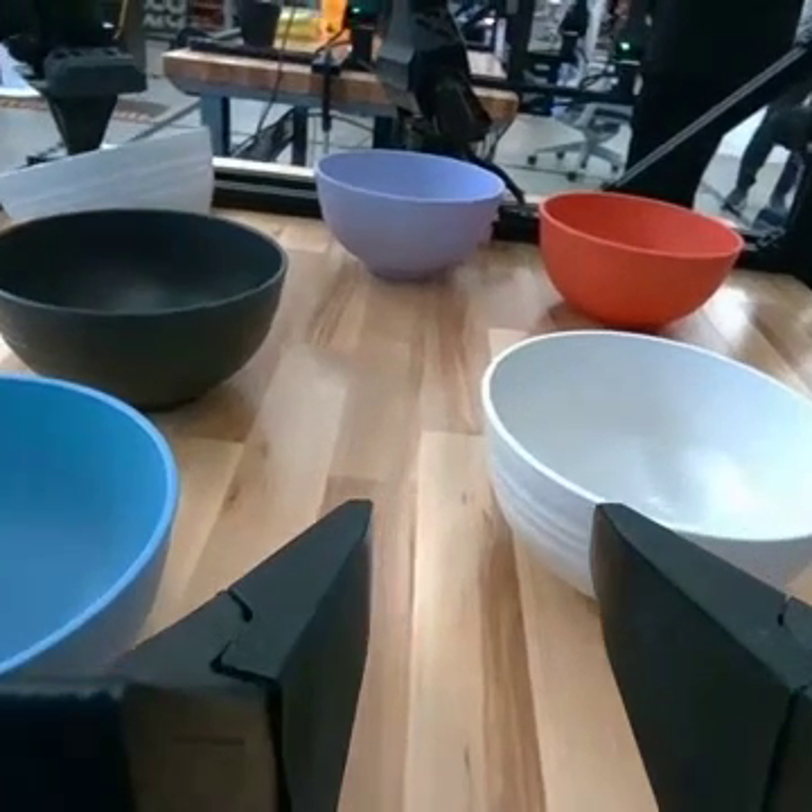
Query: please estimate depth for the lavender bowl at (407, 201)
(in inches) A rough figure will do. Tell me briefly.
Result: Looking through the camera, the lavender bowl at (407, 201) is about 20in away.
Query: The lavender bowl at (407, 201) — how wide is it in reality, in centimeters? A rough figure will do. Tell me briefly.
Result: The lavender bowl at (407, 201) is approximately 13cm in width.
